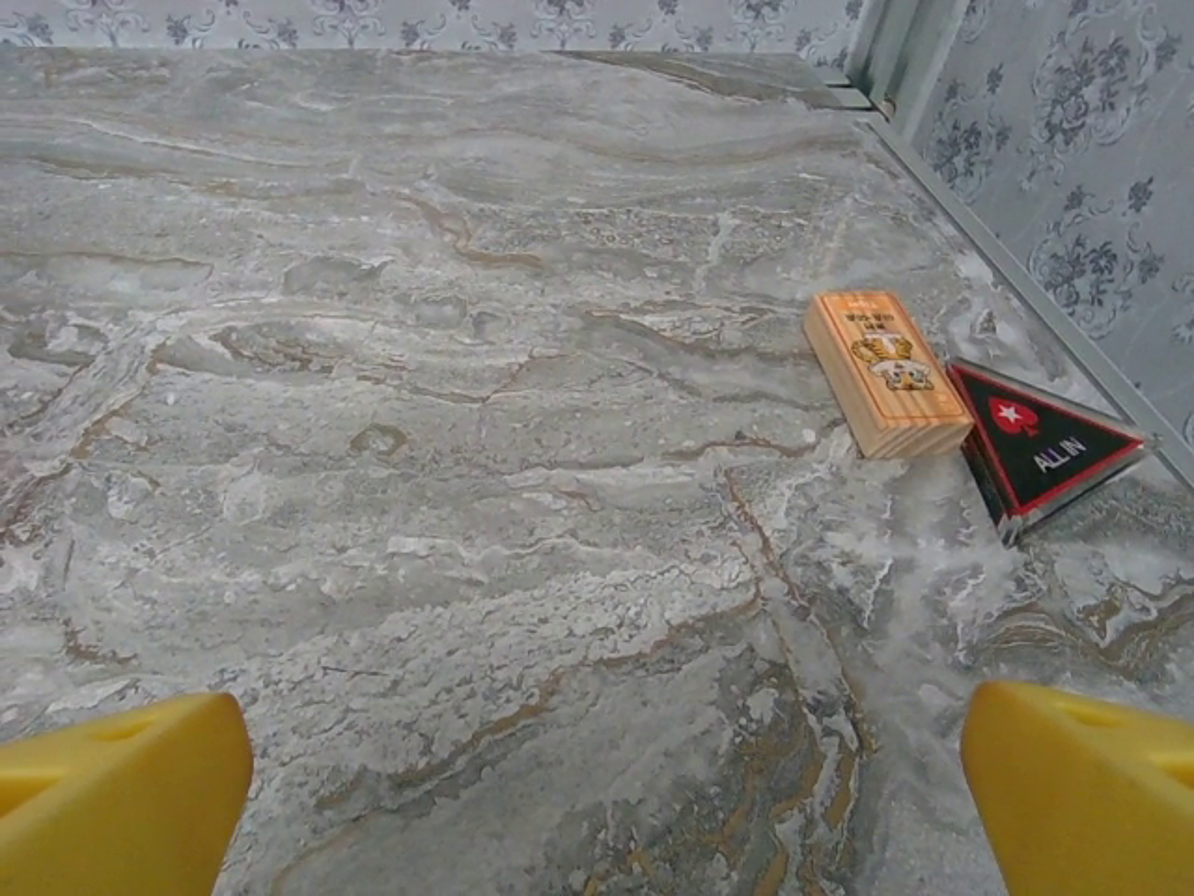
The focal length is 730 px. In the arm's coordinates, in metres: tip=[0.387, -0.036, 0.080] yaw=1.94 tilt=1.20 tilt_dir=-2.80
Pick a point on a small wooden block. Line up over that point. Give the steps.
Small wooden block: pixel (890, 370)
Going straight down, the gripper lands at: (582, 856)
Gap right in the picture ≈ 0.091 m
Gap up in the picture ≈ 0.128 m
Picture right, in the arm's axes = (cos(yaw), sin(yaw)) = (cos(1.94), sin(1.94)) = (-0.361, 0.933)
Picture up, in the arm's axes = (-sin(yaw), cos(yaw)) = (-0.933, -0.361)
Move = gap right × picture right + gap up × picture up = 0.091 × (-0.361, 0.933) + 0.128 × (-0.933, -0.361) = (-0.152, 0.039) m
Goal = tip + move = (0.387, -0.036) + (-0.152, 0.039) = (0.235, 0.003) m
Length of the move = √((-0.152)² + 0.039²) = 0.157 m
Lined up before moving (within 0.02 m)? 0.157 ≥ 0.02, so no
